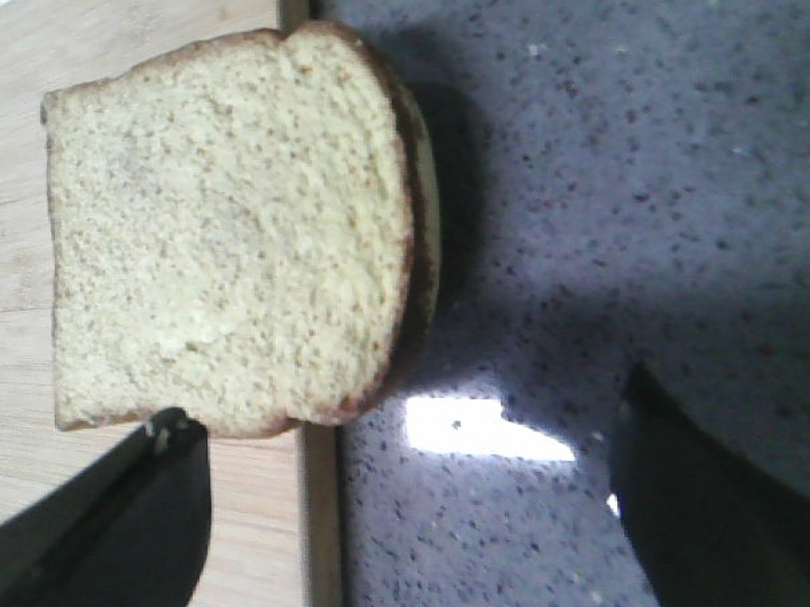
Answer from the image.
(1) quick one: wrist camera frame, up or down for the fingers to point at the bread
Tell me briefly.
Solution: Up, in its own frame.
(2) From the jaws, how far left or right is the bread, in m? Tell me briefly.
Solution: Probably 0.045 meters to the left.
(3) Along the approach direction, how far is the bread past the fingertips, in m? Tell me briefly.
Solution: Roughly 0.080 meters.
